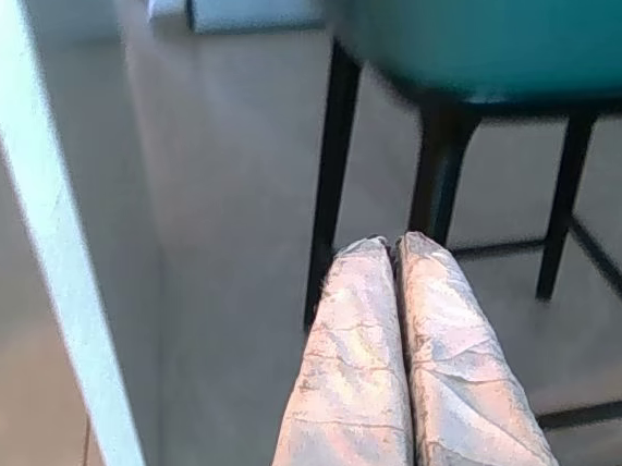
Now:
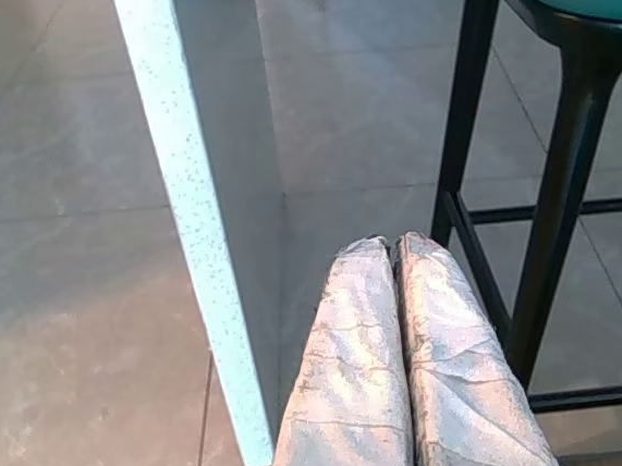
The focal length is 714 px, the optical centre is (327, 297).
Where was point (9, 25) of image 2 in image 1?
out of view
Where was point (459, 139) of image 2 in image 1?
[330, 194]
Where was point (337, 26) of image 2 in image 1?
[209, 82]
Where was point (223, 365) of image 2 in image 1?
[101, 427]
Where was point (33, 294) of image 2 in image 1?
out of view
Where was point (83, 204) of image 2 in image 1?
out of view
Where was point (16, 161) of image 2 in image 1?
out of view
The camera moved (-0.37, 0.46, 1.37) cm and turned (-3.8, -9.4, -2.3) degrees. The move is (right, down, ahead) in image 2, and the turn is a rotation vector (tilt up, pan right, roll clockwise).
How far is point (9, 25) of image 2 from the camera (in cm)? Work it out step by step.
Match in image 1: out of view, so can't triangulate
Depth by eye ≈ 212.6 cm
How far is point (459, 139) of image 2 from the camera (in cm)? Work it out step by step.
Match in image 1: (330, 194)
Lens distortion: small
With the camera's turn undone = (330, 194) rotated by (3.8, 9.4, 2.3) degrees = (454, 146)
Parallax in y = 146 − 139 = 7 px, too small to triangulate
Depth by eye ≈ 92.3 cm
